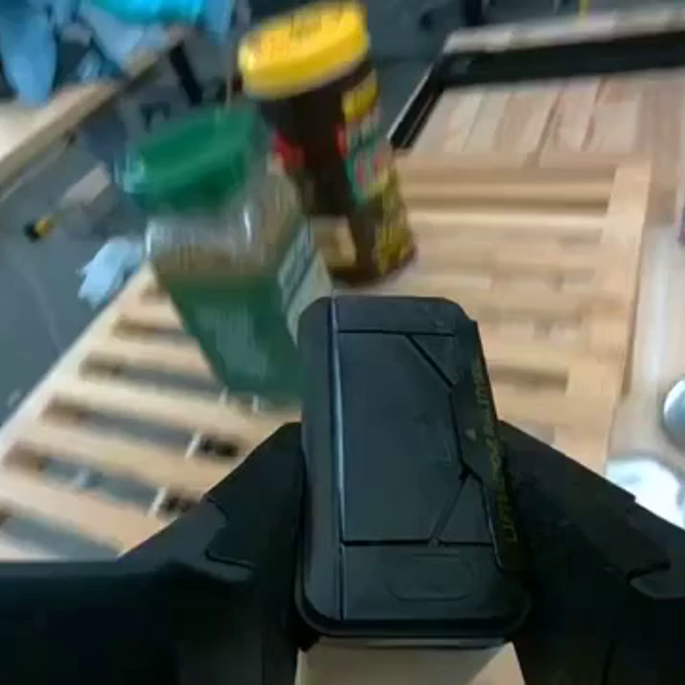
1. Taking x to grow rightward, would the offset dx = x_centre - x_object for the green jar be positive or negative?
Positive.
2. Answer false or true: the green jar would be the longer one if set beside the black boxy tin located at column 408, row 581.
True.
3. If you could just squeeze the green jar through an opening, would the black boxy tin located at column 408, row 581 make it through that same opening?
Yes.
